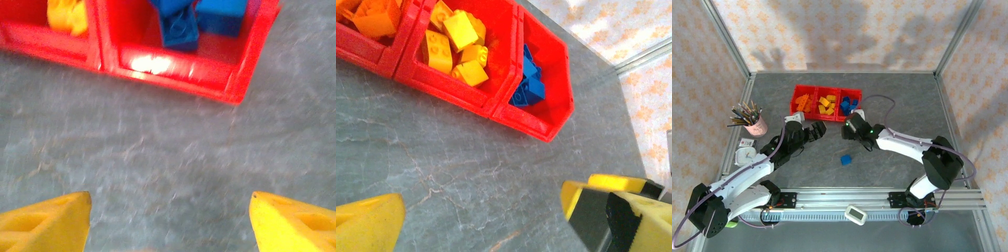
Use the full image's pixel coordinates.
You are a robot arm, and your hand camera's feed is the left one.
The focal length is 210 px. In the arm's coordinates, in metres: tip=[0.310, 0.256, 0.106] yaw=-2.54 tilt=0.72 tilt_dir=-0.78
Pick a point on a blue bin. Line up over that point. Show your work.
Blue bin: pixel (173, 78)
Where the gripper would land: (187, 190)
Offset right in the picture ≈ -0.006 m
Offset up in the picture ≈ 0.089 m
Picture right, in the arm's axes = (cos(yaw), sin(yaw)) = (cos(-2.54), sin(-2.54)) = (-0.824, -0.566)
Picture up, in the arm's axes = (-sin(yaw), cos(yaw)) = (0.566, -0.824)
Move = offset right · picture right + offset up · picture up = -0.006 · (-0.824, -0.566) + 0.089 · (0.566, -0.824) = (0.055, -0.070) m
New position = tip + move = (0.310, 0.256) + (0.055, -0.070) = (0.365, 0.186) m
Length of the move = √(0.055² + (-0.070)²) = 0.089 m
Lined up before the move (within 0.02 m)? 0.089 ≥ 0.02, so no
